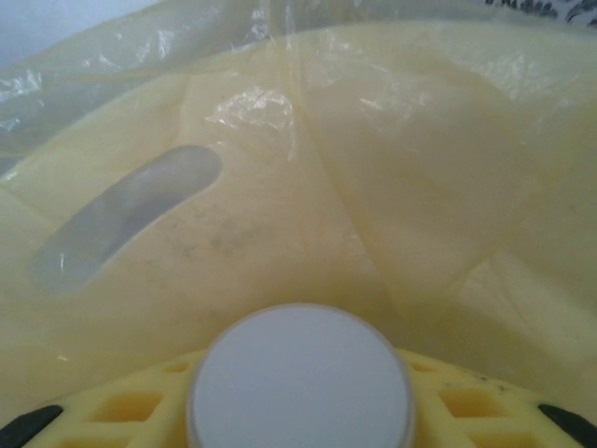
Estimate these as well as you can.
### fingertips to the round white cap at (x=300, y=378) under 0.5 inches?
No

